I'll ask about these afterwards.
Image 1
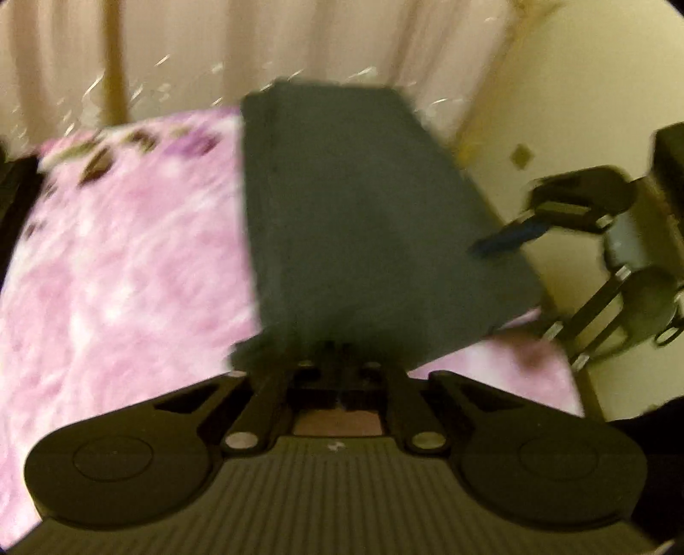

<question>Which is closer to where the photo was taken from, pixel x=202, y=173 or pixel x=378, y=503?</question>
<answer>pixel x=378, y=503</answer>
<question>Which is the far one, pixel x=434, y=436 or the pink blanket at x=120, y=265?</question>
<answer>the pink blanket at x=120, y=265</answer>
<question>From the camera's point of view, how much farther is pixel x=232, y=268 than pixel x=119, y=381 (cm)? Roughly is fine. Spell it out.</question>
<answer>seven centimetres</answer>
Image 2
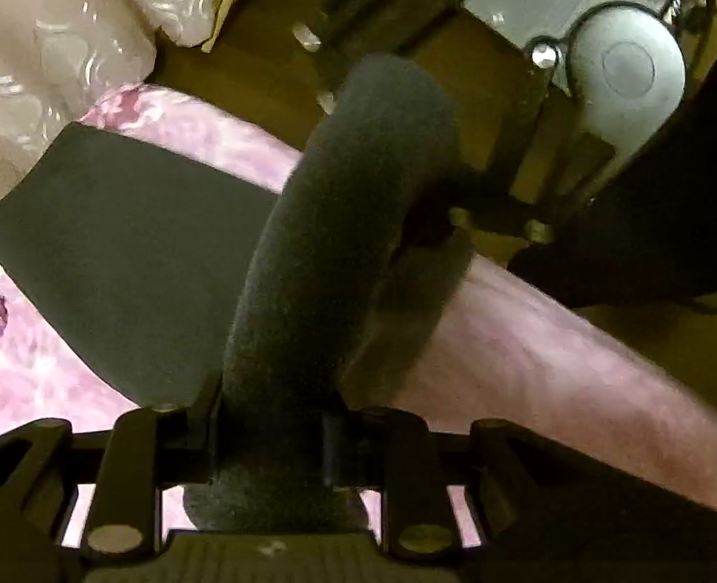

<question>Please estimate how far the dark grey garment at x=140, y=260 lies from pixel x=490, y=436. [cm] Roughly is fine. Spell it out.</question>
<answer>thirty-four centimetres</answer>
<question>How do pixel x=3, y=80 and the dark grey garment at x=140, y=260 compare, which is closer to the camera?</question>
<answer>the dark grey garment at x=140, y=260</answer>
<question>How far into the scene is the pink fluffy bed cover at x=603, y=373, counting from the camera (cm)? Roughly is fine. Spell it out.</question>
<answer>thirty-two centimetres</answer>
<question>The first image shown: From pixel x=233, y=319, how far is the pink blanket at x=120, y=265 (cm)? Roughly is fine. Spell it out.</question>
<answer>eleven centimetres</answer>
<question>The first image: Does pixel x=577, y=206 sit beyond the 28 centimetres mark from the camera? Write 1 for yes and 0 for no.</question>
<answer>0</answer>
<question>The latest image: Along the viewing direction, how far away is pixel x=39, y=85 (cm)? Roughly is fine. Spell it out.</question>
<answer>eighty-two centimetres</answer>
